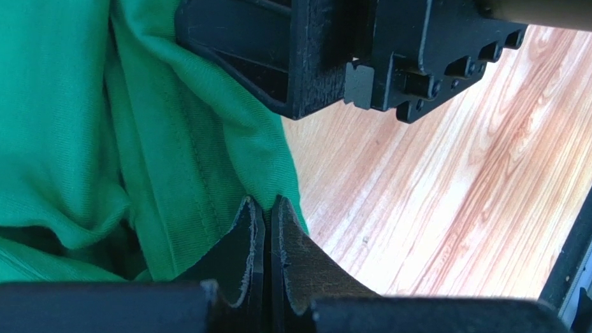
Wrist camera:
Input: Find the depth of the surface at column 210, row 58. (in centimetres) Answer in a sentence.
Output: From the viewpoint of this photo, the surface at column 210, row 58 is 13.4 centimetres away.
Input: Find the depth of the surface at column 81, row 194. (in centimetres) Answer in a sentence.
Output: From the viewpoint of this photo, the surface at column 81, row 194 is 14.7 centimetres away.
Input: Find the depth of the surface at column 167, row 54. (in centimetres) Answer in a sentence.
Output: From the viewpoint of this photo, the surface at column 167, row 54 is 14.9 centimetres away.
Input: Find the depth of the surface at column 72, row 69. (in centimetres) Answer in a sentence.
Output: From the viewpoint of this photo, the surface at column 72, row 69 is 14.5 centimetres away.
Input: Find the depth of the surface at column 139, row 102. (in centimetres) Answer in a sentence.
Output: From the viewpoint of this photo, the surface at column 139, row 102 is 15.4 centimetres away.
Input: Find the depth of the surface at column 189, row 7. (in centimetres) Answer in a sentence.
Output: From the viewpoint of this photo, the surface at column 189, row 7 is 13.5 centimetres away.
